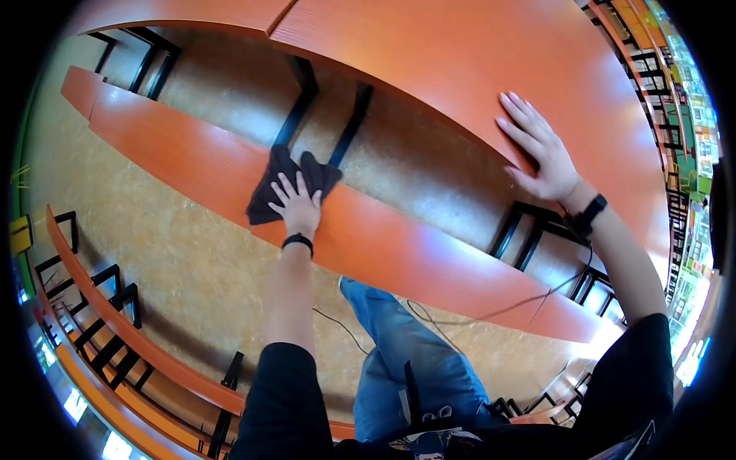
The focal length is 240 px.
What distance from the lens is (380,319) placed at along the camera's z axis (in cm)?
70.3

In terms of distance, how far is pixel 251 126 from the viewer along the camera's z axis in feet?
2.74

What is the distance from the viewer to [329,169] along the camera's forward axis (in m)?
0.61

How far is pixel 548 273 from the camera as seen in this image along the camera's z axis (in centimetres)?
122.0

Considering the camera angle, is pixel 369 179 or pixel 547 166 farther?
pixel 369 179

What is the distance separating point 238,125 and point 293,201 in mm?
559

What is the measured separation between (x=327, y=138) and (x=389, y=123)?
0.899 feet

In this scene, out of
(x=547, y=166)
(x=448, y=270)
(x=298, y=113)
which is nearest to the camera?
(x=547, y=166)

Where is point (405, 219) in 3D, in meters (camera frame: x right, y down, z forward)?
(0.097, 0.005, 0.641)

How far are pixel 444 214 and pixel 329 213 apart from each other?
2.073 feet

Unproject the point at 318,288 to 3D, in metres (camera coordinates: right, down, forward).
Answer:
(-0.245, 0.336, 1.058)

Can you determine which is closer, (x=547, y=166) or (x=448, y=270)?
(x=547, y=166)

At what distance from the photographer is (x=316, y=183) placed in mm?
593

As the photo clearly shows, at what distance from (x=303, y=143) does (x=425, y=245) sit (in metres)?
0.65

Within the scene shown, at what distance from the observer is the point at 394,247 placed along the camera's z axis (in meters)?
0.65

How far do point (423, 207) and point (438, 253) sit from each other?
1.314ft

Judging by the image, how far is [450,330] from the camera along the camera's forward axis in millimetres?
1194

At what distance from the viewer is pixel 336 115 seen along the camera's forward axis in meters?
0.90

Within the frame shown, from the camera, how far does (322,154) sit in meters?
0.94

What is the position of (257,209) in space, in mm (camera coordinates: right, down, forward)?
(-303, -22, 585)

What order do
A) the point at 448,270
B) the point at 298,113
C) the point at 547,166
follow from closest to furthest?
the point at 547,166 → the point at 448,270 → the point at 298,113

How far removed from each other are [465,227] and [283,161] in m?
0.86

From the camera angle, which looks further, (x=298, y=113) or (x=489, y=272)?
(x=298, y=113)
